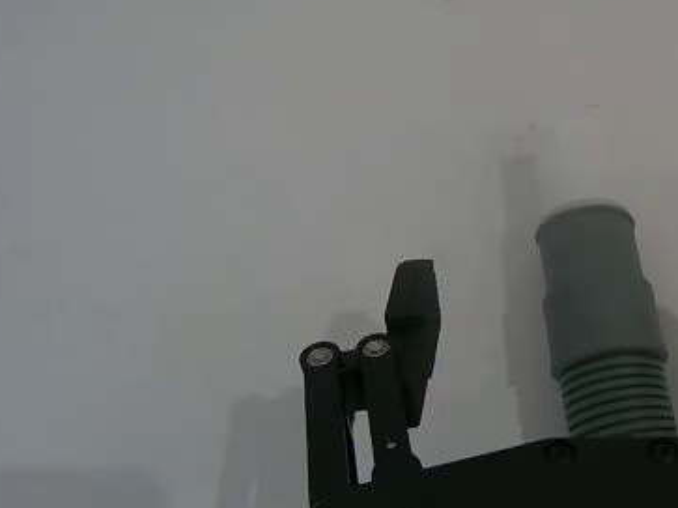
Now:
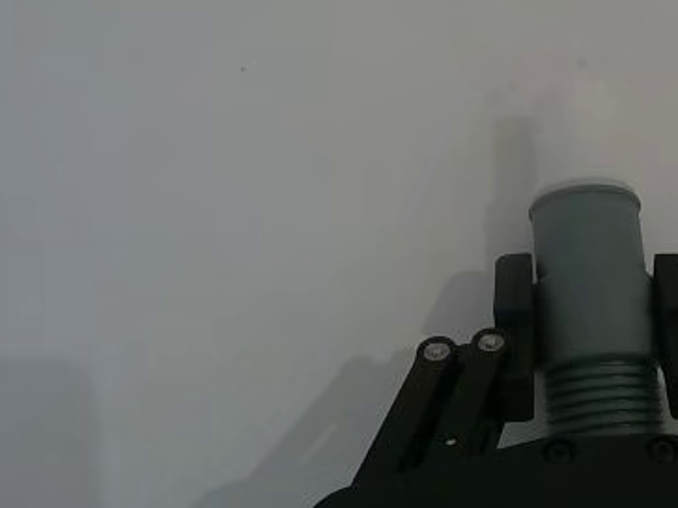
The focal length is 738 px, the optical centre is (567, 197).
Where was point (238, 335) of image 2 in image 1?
[277, 357]
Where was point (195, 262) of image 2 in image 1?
[241, 295]
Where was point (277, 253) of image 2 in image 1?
[312, 284]
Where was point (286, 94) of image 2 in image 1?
[320, 147]
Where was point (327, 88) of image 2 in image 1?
[356, 140]
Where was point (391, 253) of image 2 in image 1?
hidden
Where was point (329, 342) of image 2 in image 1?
hidden
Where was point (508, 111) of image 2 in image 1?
[517, 150]
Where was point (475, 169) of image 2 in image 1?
[487, 203]
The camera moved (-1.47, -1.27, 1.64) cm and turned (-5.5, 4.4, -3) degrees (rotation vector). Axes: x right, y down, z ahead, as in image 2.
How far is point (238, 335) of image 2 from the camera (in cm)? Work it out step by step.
In image 1: (277, 357)
Lens distortion: small
With the camera's turn undone = (277, 357) rotated by (5.5, -4.4, 3) degrees = (208, 271)
Parallax in y = 271 − 335 = -64 px
Pixels from centre = 271 − 197 = 74 px
Depth = (focal length × move down − pixels from centre × move ahead) / parallax = (738 × (-1.27) − 74 × 1.64) / (-64) = (-937.26 − 121.36) / (-64) = -1058.62 / (-64) = 16.5 cm
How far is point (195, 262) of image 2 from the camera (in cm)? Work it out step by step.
In image 1: (241, 295)
Lens distortion: small
With the camera's turn undone = (241, 295) rotated by (5.5, -4.4, 3) degrees = (170, 207)
Parallax in y = 207 − 262 = -55 px
Pixels from centre = 207 − 197 = 10 px
Depth = (focal length × move down − pixels from centre × move ahead) / parallax = (738 × (-1.27) − 10 × 1.64) / (-55) = (-937.26 − 16.4) / (-55) = -953.66 / (-55) = 17.3 cm
